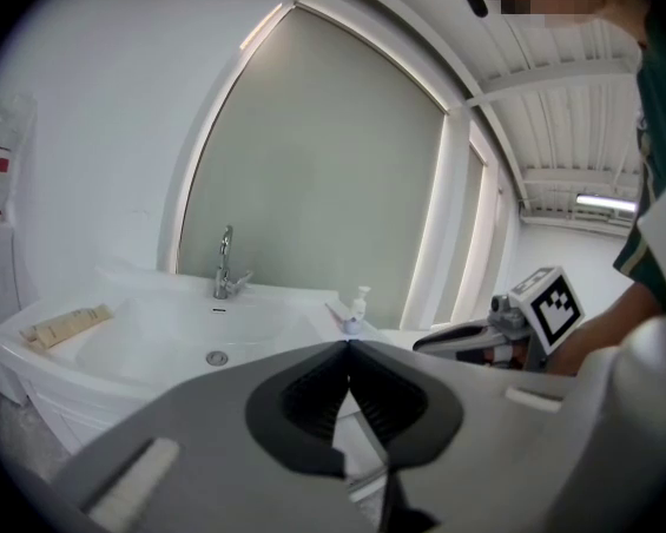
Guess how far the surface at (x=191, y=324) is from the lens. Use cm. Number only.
48.2
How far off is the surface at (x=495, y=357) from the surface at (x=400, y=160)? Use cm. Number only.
126.1
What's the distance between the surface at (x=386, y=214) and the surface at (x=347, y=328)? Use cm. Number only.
80.2
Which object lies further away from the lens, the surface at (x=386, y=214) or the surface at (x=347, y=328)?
surface at (x=386, y=214)
